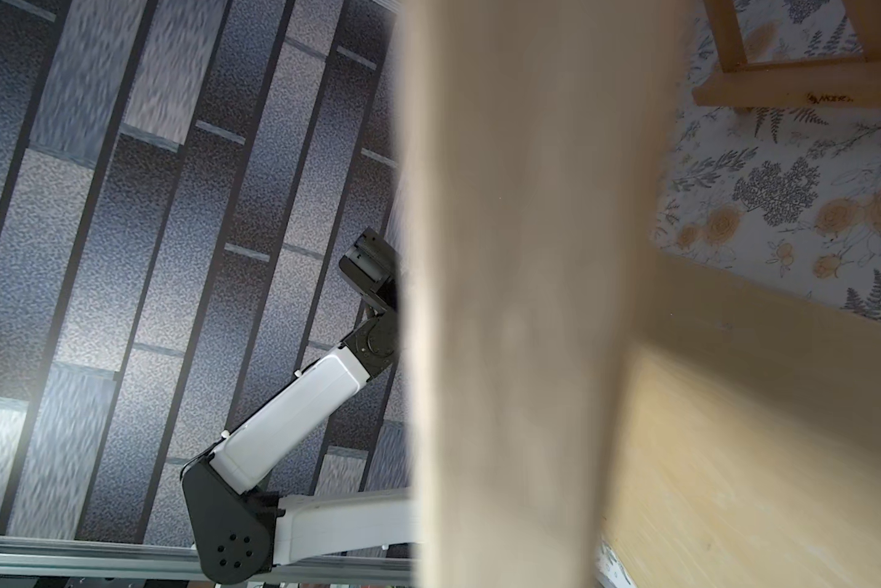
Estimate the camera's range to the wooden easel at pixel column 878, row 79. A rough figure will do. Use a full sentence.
The wooden easel at pixel column 878, row 79 sits about 29 cm away.

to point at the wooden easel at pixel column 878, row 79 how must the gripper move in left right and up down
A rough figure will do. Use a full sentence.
Move 27 cm right and 9 cm up to align with the wooden easel at pixel column 878, row 79.

